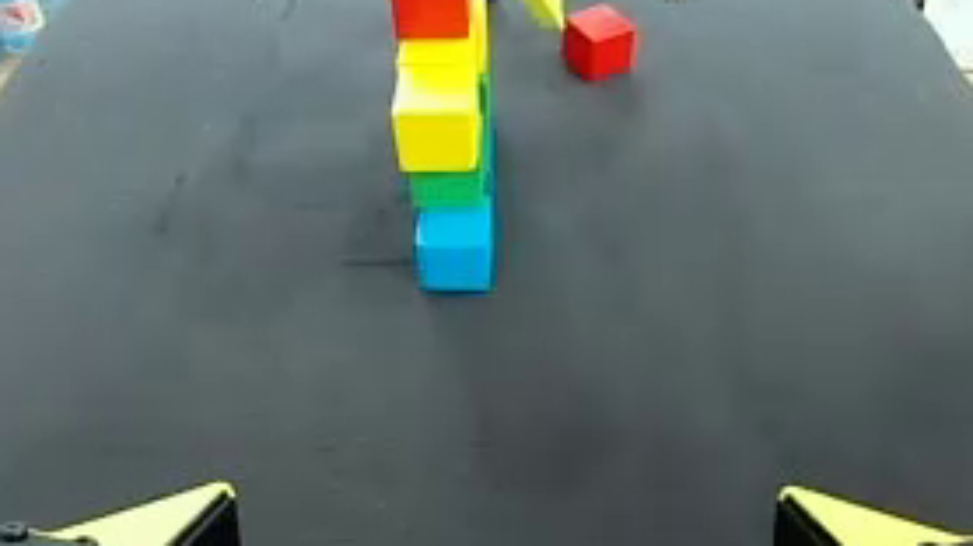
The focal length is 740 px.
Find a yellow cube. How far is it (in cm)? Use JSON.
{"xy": [435, 99], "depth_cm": 27.6}
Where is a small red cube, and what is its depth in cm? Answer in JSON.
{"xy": [596, 36], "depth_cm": 40.8}
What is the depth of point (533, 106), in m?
0.411
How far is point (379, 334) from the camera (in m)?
0.314
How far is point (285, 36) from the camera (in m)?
0.463
